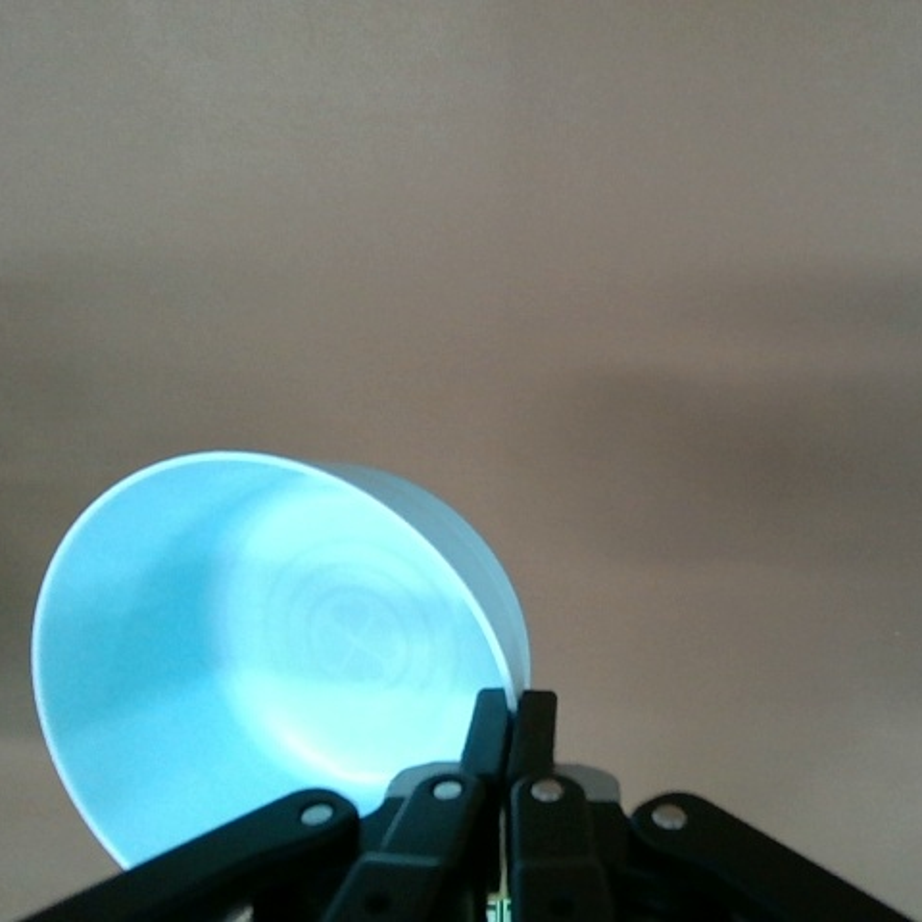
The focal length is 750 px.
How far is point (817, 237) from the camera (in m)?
0.415
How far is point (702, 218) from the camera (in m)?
0.414
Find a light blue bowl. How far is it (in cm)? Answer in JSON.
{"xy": [264, 629], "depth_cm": 19.8}
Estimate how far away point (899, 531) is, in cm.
48.5
